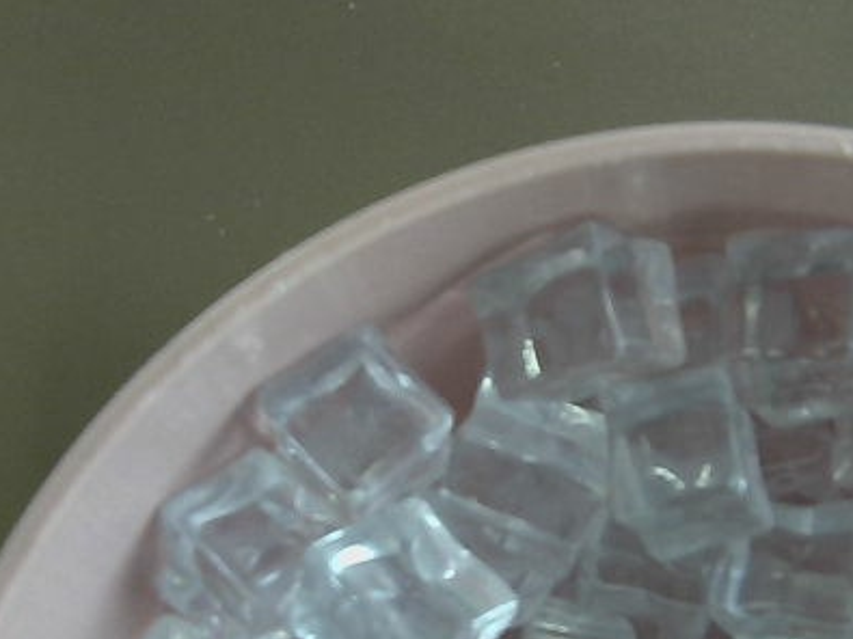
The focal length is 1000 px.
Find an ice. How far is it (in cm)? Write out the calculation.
Pixel: (681, 447)
Endpoints: (659, 377), (700, 550)
Size in pixels = sqrt((700 - 659)**2 + (550 - 377)**2) = 178 px
Actual size ~ 2.8 cm
Depth = focal length * actual size / size in pixels = 1000 * 2.8 / 178 = 15.7 cm
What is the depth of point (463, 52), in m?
0.214
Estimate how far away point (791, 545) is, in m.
0.162
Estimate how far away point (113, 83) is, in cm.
21.0
